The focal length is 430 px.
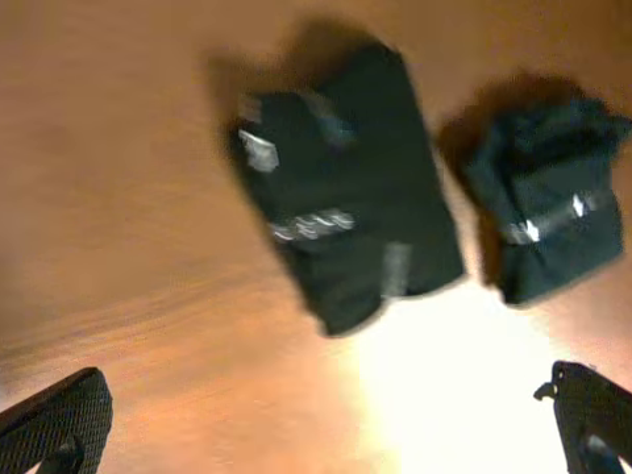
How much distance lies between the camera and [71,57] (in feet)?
0.95

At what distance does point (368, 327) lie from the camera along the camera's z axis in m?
0.37

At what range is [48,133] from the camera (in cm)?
29.7

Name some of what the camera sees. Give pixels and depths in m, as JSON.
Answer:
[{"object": "larger black folded garment", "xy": [350, 224], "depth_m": 0.296}]

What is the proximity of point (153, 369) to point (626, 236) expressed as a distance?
441 mm

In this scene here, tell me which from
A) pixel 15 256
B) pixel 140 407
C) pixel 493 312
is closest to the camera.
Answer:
pixel 15 256

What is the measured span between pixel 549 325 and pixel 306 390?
23.8 cm

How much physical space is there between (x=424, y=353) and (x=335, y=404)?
93 mm

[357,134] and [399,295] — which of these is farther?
[399,295]

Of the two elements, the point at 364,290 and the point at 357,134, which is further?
the point at 364,290

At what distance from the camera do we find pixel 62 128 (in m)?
0.30

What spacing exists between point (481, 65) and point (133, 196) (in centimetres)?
29.1

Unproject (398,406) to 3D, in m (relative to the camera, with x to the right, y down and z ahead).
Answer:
(0.076, 0.156, 0.394)

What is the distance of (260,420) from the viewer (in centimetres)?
37.1

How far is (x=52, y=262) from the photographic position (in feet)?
1.03

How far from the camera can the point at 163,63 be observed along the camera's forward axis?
0.30 metres

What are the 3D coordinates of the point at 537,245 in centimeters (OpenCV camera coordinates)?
(17.7, 0.7, 34.0)

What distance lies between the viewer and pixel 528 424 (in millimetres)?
425
